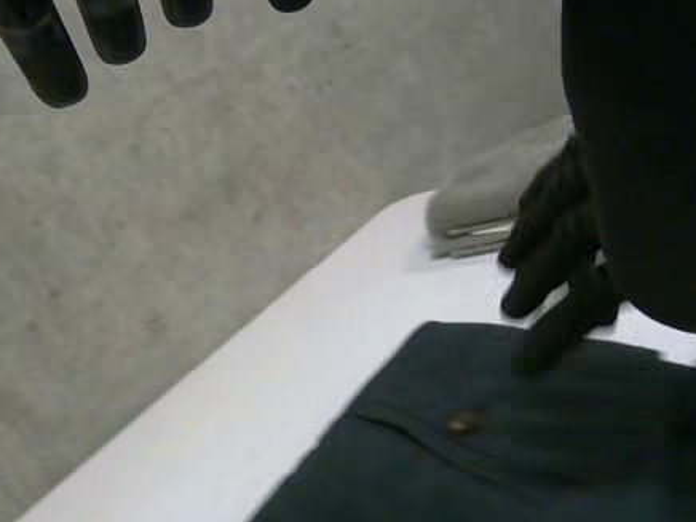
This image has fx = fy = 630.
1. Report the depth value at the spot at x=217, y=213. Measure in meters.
0.794 m
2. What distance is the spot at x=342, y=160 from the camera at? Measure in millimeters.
943 mm
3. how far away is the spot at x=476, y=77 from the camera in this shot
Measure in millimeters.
1183 mm
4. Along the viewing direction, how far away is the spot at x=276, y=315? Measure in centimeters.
77.8 cm
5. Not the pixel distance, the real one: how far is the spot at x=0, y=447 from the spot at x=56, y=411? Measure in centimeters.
6.2 cm
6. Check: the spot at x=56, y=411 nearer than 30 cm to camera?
no
